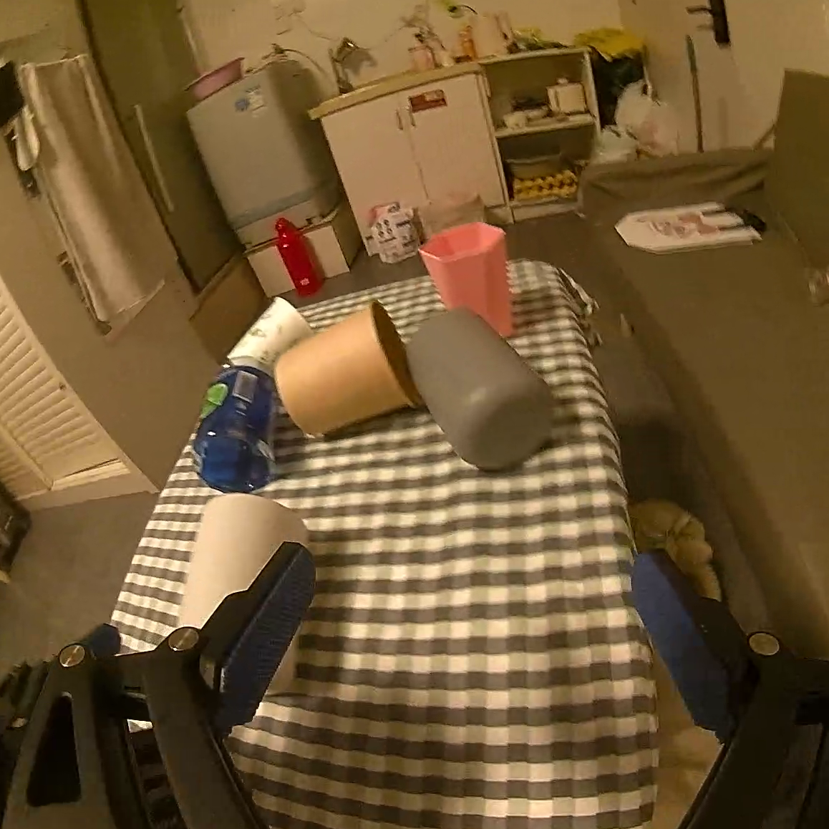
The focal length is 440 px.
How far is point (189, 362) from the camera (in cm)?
138.1
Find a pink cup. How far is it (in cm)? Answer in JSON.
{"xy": [465, 258], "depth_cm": 31.7}
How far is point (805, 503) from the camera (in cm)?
41.7
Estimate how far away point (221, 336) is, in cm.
163.6
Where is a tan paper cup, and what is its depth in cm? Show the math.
Pixel: (346, 375)
Endpoints: (328, 328), (358, 422)
Size in pixels = √((358 - 328)² + (422 - 328)²) = 99 px
Real size ≈ 7.3 cm
Depth = focal length × real size / size in pixels = 440 × 7.3 / 99 = 32.4 cm
